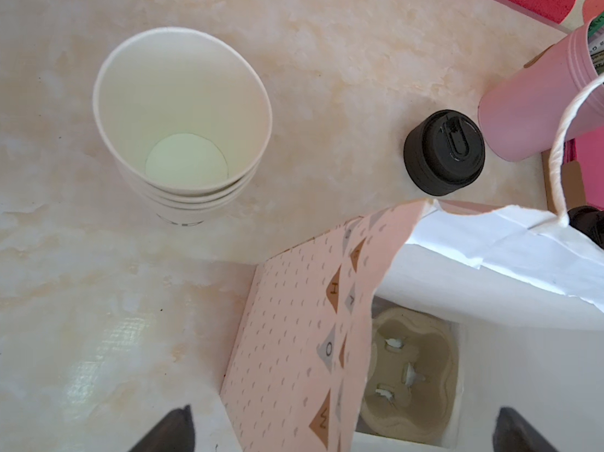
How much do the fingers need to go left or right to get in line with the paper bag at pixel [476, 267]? 0.058 metres right
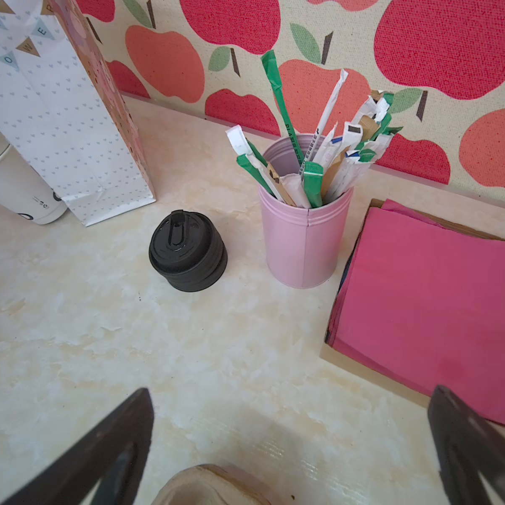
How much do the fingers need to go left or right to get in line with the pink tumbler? 0.012 metres right
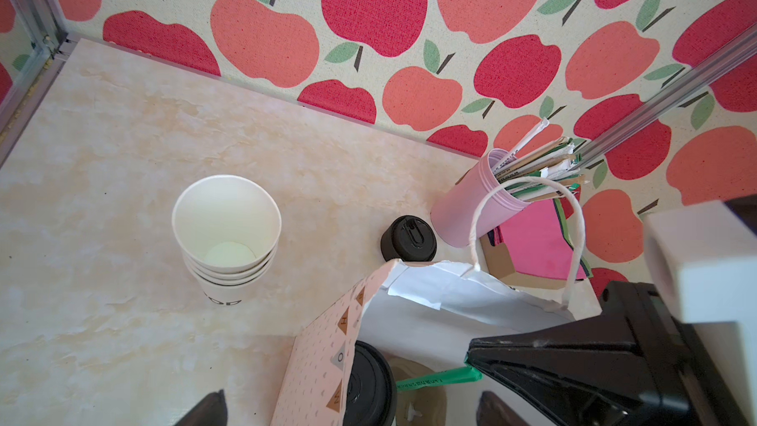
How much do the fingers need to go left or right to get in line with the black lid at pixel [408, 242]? 0.091 metres right
